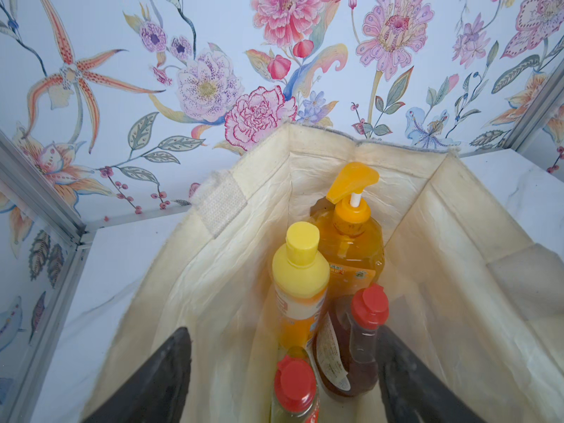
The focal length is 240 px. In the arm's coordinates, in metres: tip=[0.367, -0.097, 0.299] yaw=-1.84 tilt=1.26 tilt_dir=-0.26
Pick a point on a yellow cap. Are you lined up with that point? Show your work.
Yellow cap: pixel (302, 238)
Spot straight below the gripper: (285, 387)
Offset right in the picture ≈ 0.014 m
Offset up in the picture ≈ 0.084 m
Picture right, in the arm's axes = (cos(yaw), sin(yaw)) = (cos(-1.84), sin(-1.84)) = (-0.266, -0.964)
Picture up, in the arm's axes = (-sin(yaw), cos(yaw)) = (0.964, -0.266)
Move = offset right × picture right + offset up × picture up = 0.014 × (-0.266, -0.964) + 0.084 × (0.964, -0.266) = (0.077, -0.036) m
Target = tip + move = (0.367, -0.097) + (0.077, -0.036) = (0.444, -0.133) m
Length of the move = √(0.077² + (-0.036)²) = 0.085 m
Lined up (within 0.02 m)? 0.085 ≥ 0.02, so no
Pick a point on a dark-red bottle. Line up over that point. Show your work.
Dark-red bottle: pixel (344, 345)
Spot straight below the gripper: (285, 387)
Offset right in the picture ≈ 0.056 m
Offset up in the picture ≈ 0.040 m
Picture right, in the arm's axes = (cos(yaw), sin(yaw)) = (cos(-1.84), sin(-1.84)) = (-0.266, -0.964)
Picture up, in the arm's axes = (-sin(yaw), cos(yaw)) = (0.964, -0.266)
Move = offset right × picture right + offset up × picture up = 0.056 × (-0.266, -0.964) + 0.040 × (0.964, -0.266) = (0.024, -0.065) m
Target = tip + move = (0.367, -0.097) + (0.024, -0.065) = (0.391, -0.162) m
Length of the move = √(0.024² + (-0.065)²) = 0.069 m
Lined up before the move (within 0.02 m)? 0.069 ≥ 0.02, so no
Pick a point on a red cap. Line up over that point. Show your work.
Red cap: pixel (370, 300)
Spot straight below the gripper: (285, 387)
Offset right in the picture ≈ 0.068 m
Offset up in the picture ≈ 0.053 m
Picture right, in the arm's axes = (cos(yaw), sin(yaw)) = (cos(-1.84), sin(-1.84)) = (-0.266, -0.964)
Picture up, in the arm's axes = (-sin(yaw), cos(yaw)) = (0.964, -0.266)
Move = offset right × picture right + offset up × picture up = 0.068 × (-0.266, -0.964) + 0.053 × (0.964, -0.266) = (0.033, -0.080) m
Target = tip + move = (0.367, -0.097) + (0.033, -0.080) = (0.400, -0.177) m
Length of the move = √(0.033² + (-0.080)²) = 0.087 m
Lined up before the move (within 0.02 m)? 0.087 ≥ 0.02, so no
